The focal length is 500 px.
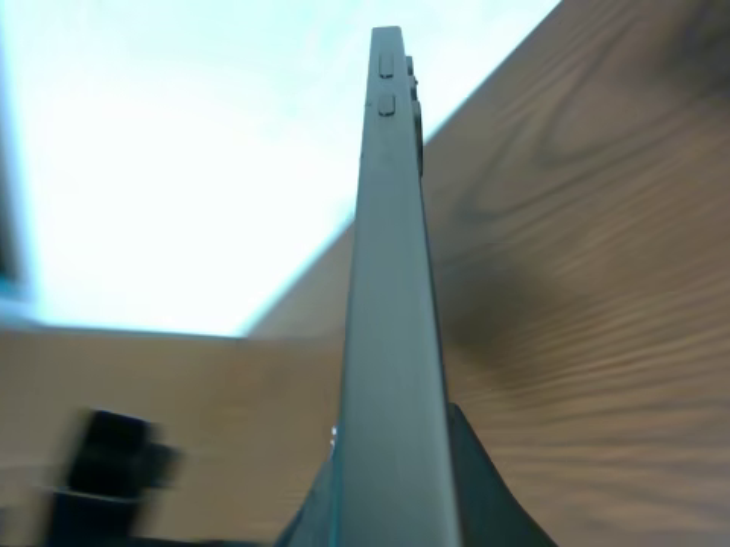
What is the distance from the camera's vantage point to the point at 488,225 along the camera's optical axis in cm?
38.3

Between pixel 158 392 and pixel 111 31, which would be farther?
pixel 158 392

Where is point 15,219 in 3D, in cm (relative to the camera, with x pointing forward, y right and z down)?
(58.6, -40.2, -6.3)

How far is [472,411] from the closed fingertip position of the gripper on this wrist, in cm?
29.7

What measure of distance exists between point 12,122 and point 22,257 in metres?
0.296

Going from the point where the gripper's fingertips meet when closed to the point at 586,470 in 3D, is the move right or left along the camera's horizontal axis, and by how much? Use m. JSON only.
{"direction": "right", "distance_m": 0.125}

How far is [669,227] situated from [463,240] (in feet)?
0.566

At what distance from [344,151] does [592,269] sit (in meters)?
0.275

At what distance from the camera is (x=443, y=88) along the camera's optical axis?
0.417 m

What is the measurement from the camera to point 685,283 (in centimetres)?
24.7

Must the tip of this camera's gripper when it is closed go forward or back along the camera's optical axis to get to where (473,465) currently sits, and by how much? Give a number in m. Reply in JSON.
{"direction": "back", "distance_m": 0.022}

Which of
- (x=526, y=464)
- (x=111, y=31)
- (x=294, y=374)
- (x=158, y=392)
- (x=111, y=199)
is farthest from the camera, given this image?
(x=158, y=392)

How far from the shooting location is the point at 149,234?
2.040 ft

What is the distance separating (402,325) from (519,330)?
0.290 metres

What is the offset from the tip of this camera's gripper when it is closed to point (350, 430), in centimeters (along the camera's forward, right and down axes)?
(-3.2, -0.6, -1.5)

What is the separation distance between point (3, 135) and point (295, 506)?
0.527 m

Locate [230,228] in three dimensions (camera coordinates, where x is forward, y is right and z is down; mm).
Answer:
(610, -163, -55)

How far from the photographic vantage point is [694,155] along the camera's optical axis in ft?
0.823

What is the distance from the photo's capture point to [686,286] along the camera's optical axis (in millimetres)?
246

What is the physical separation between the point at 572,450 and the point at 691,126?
19.6 cm

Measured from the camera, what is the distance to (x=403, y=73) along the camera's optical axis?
12.3cm

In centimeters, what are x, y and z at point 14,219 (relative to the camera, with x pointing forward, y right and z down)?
(58.7, -40.5, -6.3)

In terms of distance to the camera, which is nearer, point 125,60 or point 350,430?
point 350,430

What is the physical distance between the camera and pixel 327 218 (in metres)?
0.593

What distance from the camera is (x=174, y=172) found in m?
0.508

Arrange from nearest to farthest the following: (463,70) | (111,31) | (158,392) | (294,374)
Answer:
(111,31) < (463,70) < (294,374) < (158,392)

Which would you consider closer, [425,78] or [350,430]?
[350,430]
